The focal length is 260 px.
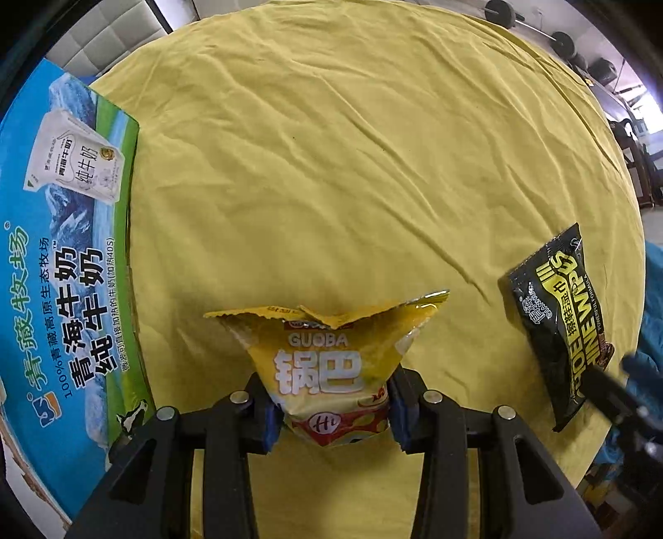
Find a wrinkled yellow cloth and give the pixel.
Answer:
(352,165)

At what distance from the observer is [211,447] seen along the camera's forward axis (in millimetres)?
50

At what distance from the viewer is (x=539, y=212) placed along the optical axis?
13.6 cm

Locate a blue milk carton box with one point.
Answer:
(62, 270)
